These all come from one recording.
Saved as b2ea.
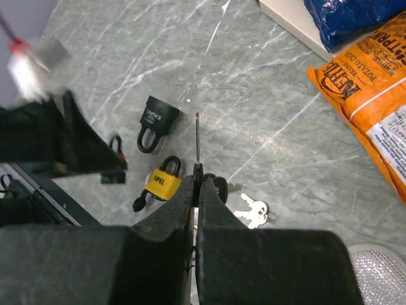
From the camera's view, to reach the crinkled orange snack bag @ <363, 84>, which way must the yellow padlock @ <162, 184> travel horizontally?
Right
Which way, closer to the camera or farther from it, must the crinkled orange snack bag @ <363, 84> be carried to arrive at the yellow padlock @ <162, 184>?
Farther
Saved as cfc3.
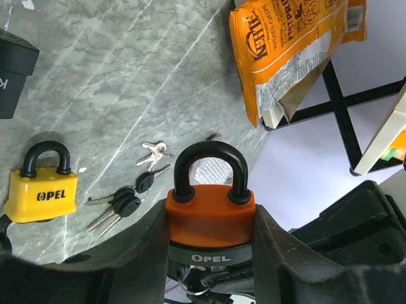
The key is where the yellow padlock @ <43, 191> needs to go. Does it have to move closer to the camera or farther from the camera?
Farther
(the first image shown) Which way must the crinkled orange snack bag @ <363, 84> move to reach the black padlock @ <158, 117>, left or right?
Left
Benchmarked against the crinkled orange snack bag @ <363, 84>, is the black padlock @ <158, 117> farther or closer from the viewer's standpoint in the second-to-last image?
Farther
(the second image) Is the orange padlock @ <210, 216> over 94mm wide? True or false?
False
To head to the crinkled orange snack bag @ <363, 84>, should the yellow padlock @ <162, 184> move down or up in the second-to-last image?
Up
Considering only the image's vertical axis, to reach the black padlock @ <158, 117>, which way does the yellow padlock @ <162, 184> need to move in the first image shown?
Up
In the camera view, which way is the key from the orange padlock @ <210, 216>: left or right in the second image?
Left
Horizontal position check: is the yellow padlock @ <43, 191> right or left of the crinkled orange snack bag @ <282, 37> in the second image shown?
Left
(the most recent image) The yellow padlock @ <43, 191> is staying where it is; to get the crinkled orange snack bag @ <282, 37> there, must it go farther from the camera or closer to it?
Closer
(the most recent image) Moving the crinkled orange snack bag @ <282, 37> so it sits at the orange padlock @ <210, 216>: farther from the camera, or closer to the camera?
Closer
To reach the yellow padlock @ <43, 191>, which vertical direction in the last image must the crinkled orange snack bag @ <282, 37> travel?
Down
